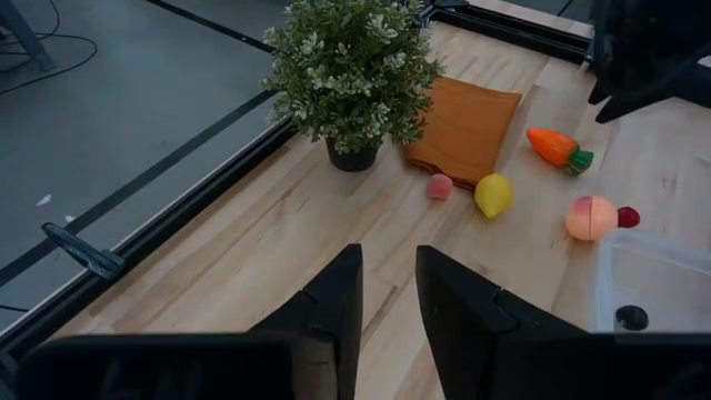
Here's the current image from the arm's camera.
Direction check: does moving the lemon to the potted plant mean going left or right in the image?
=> left
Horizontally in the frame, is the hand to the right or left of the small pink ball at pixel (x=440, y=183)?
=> left
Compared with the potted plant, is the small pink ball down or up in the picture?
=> down
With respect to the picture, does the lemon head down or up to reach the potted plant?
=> up
